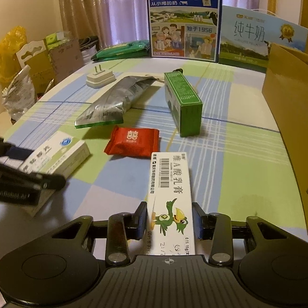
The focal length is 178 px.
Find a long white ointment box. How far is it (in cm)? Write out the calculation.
Pixel: (170, 189)
Endpoints: (147, 203), (191, 203)
Apparent span = 191 − 147 = 44 px
True span ≈ 3.4 cm
Depth = focal length × true span ÷ apparent span = 178 × 3.4 ÷ 44 = 13.8 cm
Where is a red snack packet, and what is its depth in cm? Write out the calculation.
Pixel: (132, 141)
Endpoints: (109, 140), (159, 143)
Apparent span = √((159 − 109)² + (143 − 140)²) = 50 px
True span ≈ 6.6 cm
Depth = focal length × true span ÷ apparent span = 178 × 6.6 ÷ 50 = 23.5 cm
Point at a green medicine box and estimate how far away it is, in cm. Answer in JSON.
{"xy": [183, 104], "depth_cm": 21.3}
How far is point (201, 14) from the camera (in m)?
0.37
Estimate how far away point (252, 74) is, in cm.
43.0
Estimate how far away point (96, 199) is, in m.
0.18
